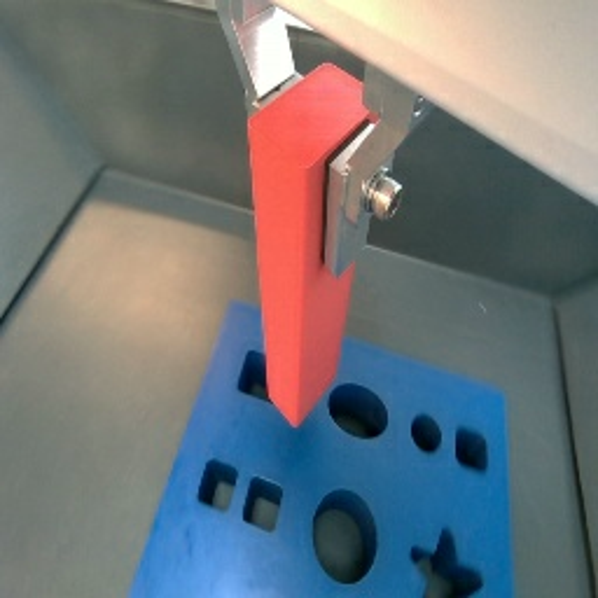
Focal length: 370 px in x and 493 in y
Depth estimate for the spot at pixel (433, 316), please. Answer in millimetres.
About 376 mm from the camera.
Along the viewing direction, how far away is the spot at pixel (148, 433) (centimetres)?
31.5 cm or so.
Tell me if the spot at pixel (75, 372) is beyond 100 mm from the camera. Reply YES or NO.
YES
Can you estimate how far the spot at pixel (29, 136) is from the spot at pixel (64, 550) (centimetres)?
Approximately 32.2 cm.
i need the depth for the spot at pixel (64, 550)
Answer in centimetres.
Around 27.5 cm.
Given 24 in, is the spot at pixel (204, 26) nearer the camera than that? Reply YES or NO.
YES
